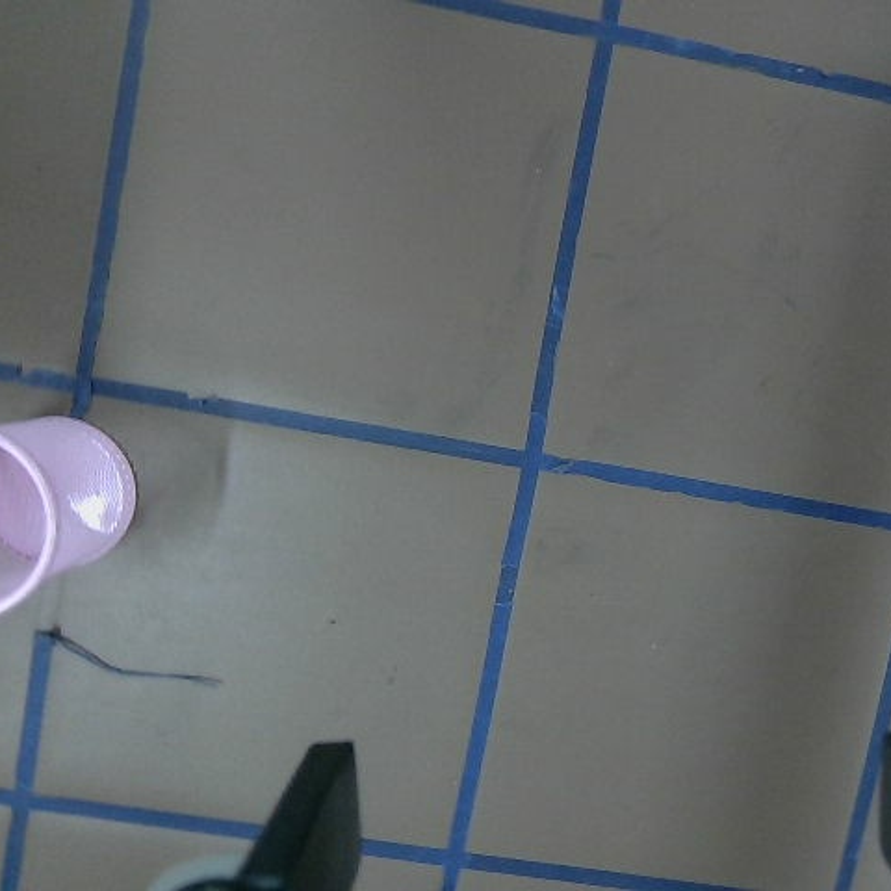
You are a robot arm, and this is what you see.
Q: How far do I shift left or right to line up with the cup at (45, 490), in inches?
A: 9.1 inches to the left
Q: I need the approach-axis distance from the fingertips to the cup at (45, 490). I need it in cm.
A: 21.8 centimetres
